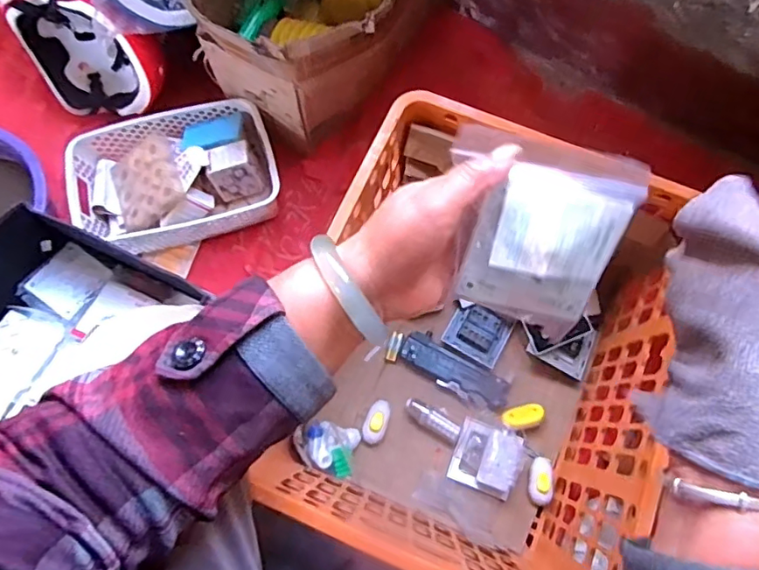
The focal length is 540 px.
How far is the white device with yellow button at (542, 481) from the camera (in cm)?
74.2
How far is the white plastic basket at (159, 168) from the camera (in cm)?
84.1
